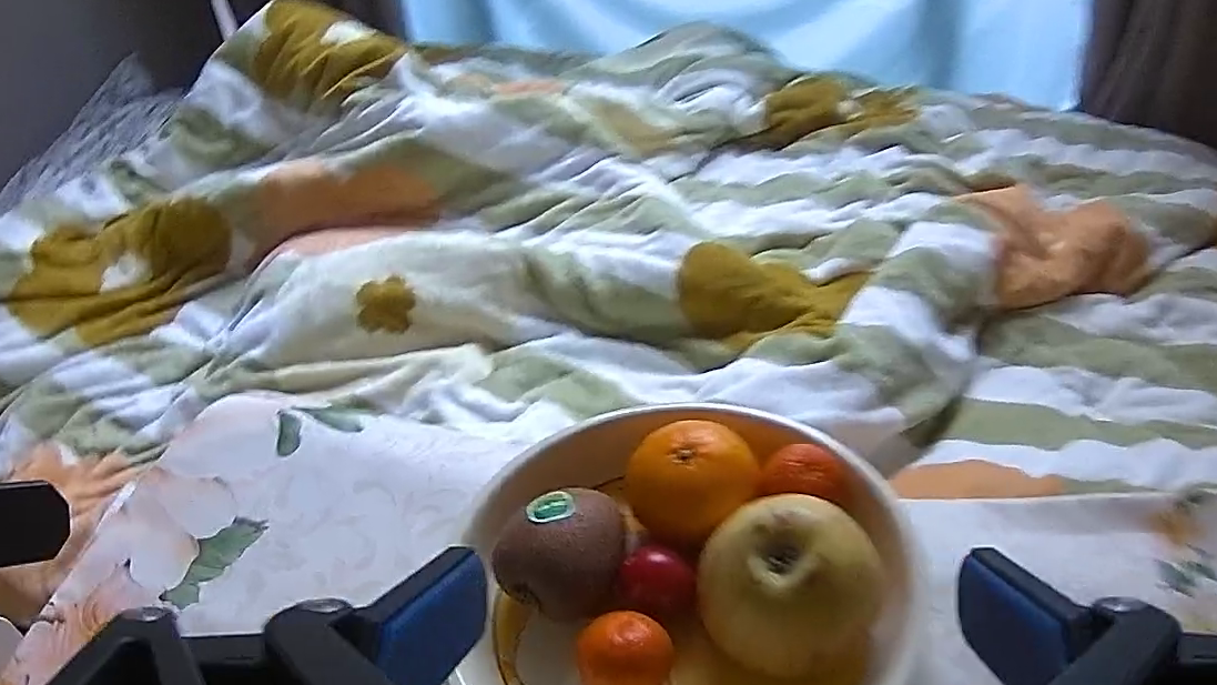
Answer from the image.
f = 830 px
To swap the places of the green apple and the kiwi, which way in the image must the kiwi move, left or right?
right
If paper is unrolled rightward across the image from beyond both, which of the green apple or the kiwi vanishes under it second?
the green apple
